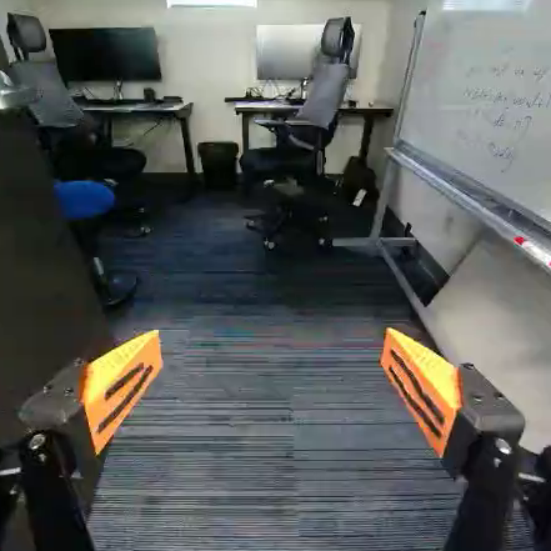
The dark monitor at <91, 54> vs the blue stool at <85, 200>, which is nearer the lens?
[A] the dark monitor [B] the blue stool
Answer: B
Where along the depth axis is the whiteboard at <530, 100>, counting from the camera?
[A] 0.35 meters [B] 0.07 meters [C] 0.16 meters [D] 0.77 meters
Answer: D
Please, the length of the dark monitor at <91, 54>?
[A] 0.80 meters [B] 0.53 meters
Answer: A
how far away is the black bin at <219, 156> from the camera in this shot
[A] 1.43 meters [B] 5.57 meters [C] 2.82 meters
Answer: C
